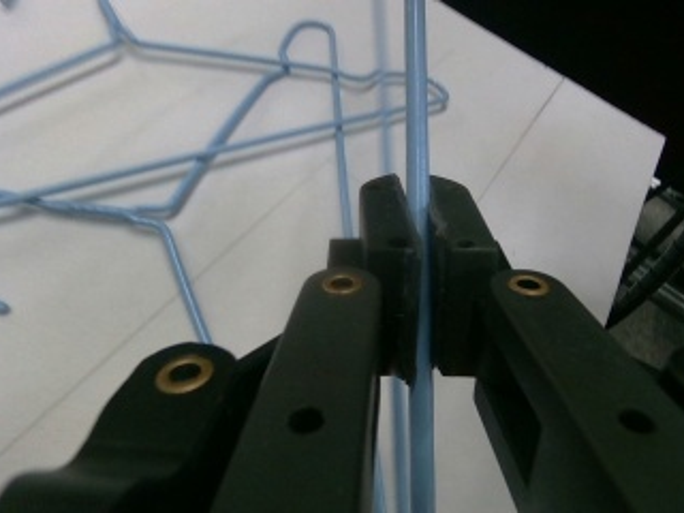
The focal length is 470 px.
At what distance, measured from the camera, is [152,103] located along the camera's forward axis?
0.289 meters

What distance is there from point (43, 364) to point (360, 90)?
25.5cm

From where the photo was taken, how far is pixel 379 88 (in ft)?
1.129

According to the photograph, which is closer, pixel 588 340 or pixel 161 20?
pixel 588 340

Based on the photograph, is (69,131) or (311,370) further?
(69,131)

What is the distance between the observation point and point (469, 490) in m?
0.207

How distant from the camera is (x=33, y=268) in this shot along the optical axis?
221mm

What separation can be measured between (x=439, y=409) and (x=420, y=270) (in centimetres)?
15.8

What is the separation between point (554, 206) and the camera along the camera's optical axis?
0.317 metres

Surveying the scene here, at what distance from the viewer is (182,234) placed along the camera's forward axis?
0.247m

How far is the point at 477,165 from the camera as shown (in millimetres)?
322

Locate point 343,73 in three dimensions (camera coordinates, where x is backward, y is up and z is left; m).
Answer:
(-0.340, 0.134, -0.001)

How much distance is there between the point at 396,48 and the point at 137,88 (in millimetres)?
200

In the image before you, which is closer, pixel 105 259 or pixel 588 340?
pixel 588 340

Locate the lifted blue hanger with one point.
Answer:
(417,161)

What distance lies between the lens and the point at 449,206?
0.100m

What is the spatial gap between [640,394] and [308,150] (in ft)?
0.865

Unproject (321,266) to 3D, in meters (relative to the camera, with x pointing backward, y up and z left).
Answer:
(-0.254, -0.005, 0.010)
